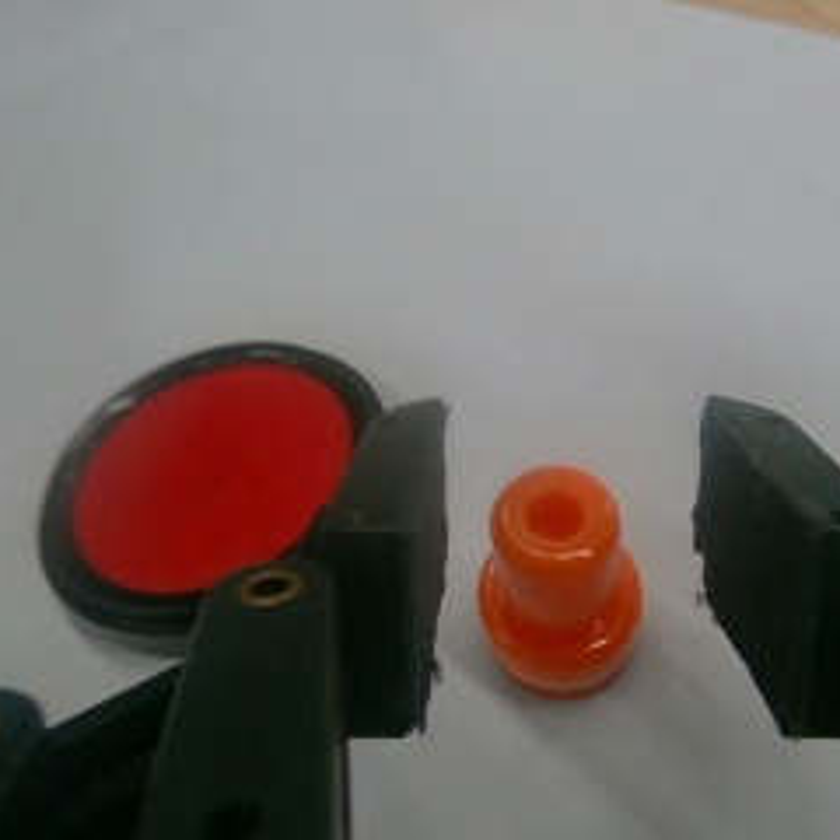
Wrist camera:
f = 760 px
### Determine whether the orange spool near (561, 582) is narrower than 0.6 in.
No

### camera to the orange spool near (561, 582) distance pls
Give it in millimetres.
It's 107 mm away.

